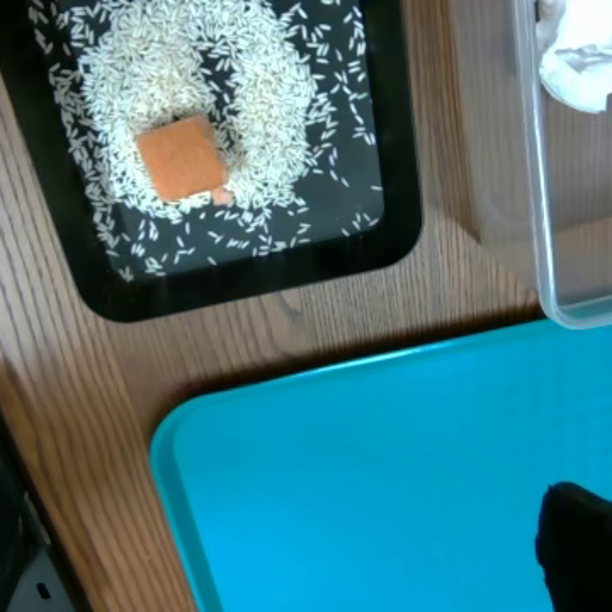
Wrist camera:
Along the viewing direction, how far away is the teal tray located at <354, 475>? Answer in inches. 16
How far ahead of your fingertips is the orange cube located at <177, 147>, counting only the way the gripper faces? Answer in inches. 9
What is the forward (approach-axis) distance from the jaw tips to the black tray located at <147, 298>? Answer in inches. 9
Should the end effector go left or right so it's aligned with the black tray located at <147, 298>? left
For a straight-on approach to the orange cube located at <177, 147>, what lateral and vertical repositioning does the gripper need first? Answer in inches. 2 to the left, 1 up
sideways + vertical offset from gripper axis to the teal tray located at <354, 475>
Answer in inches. 2 to the right, 8 down
